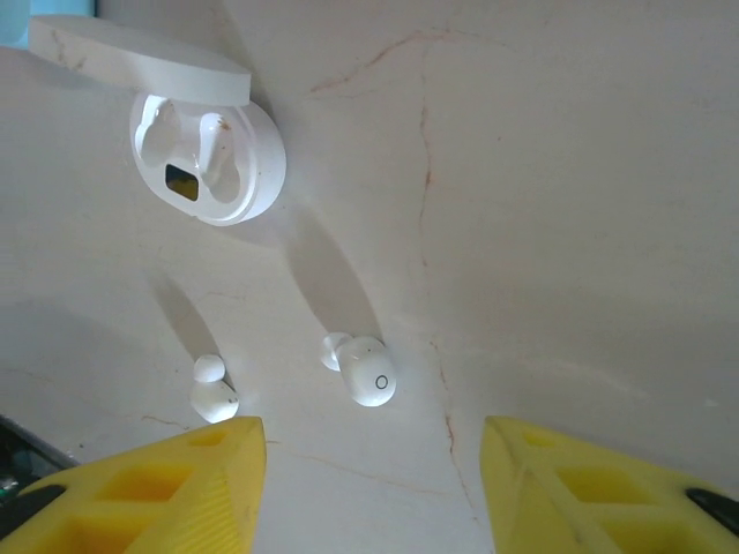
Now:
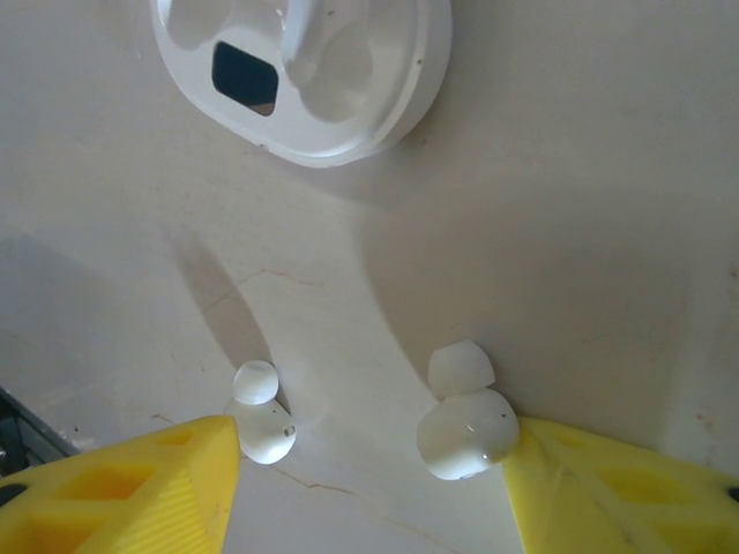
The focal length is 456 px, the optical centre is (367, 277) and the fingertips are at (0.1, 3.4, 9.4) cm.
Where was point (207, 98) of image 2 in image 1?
[163, 192]
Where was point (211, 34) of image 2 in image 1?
[164, 160]
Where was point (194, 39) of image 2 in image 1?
[155, 162]
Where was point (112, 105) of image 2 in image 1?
[108, 194]
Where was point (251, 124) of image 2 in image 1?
[187, 205]
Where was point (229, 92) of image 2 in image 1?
[174, 189]
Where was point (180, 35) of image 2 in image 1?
[148, 160]
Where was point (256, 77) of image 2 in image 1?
[188, 182]
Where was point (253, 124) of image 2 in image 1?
[188, 205]
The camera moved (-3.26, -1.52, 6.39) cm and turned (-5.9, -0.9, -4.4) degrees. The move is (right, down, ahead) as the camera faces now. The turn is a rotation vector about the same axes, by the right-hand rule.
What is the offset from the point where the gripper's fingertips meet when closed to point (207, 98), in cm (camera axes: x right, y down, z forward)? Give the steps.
Match in image 1: (163, 192)
Lens distortion: small
Without the rotation = (163, 192) rotated by (5.9, 0.9, 4.4) degrees = (175, 127)
Parallax in x = 175 - 207 = -32 px
Pixels from centre = 175 - 367 = -192 px
Depth = (focal length · move right - pixels from centre · move ahead) / parallax = (456 · (-3.26) - (-192) · 6.39) / (-32) = (-1486.56 - (-1226.88)) / (-32) = -259.68 / (-32) = 8.1 cm
Right of the camera = (x - centre x) · depth / focal length = (207 - 367) · 8.1 / 456 = -2.8 cm
Down from the camera = (y - centre y) · depth / focal length = (98 - 277) · 8.1 / 456 = -3.2 cm
From the fingertips = (right, down, depth) - fingertips = (-2.8, -3.2, 8.1) - (0.1, 3.4, 9.4) = (-2.9, -6.6, -1.3) cm
Would closing now pinch that exact spot? no
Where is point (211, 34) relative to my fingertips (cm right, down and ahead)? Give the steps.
Match in image 1: (164, 160)
Lens distortion: small
Without the rotation = (164, 160) rotated by (5.9, 0.9, 4.4) degrees = (177, 94)
Parallax in y = 94 - 34 = 60 px
Pixels from centre = 94 - 277 = -183 px
Depth = (focal length · move down - pixels from centre · move ahead) / parallax = (456 · (-1.52) - (-183) · 6.39) / 60 = (-693.12 - (-1169.37)) / 60 = 476.25 / 60 = 7.9 cm
Right of the camera = (x - centre x) · depth / focal length = (211 - 367) · 7.9 / 456 = -2.7 cm
Down from the camera = (y - centre y) · depth / focal length = (34 - 277) · 7.9 / 456 = -4.2 cm
From the fingertips = (right, down, depth) - fingertips = (-2.7, -4.2, 7.9) - (0.1, 3.4, 9.4) = (-2.8, -7.6, -1.5) cm
Would closing now pinch that exact spot? no
